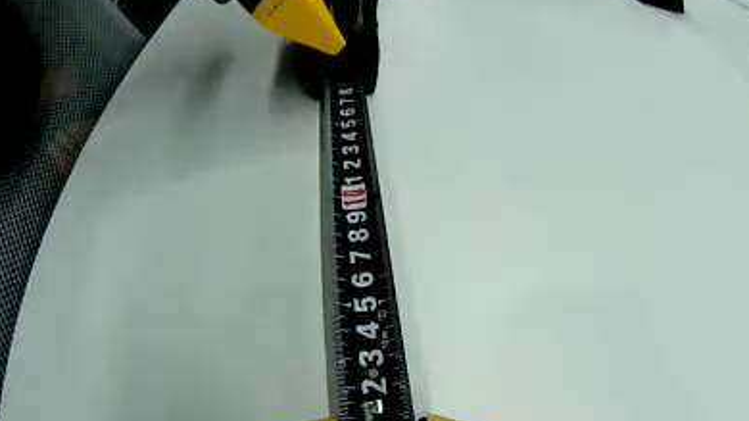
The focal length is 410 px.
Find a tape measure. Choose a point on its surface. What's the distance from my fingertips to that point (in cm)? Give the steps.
Where the fingertips would meet: at (395, 403), depth ≈ 12.5 cm
Tape measure: at (371, 368), depth ≈ 12.1 cm
Ahead = object depth - fingertip depth = 12.1 - 12.5 = -0.4 cm
Right of the fingertips ≈ -0.8 cm
Down from the fingertips ≈ -1.5 cm
Distance = √(ahead² + right² + down²) = √((-0.4)² + (-0.8)² + (-1.5)²) = 1.7 cm
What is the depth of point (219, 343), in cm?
14.8
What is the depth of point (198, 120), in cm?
23.3
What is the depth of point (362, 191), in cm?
17.2
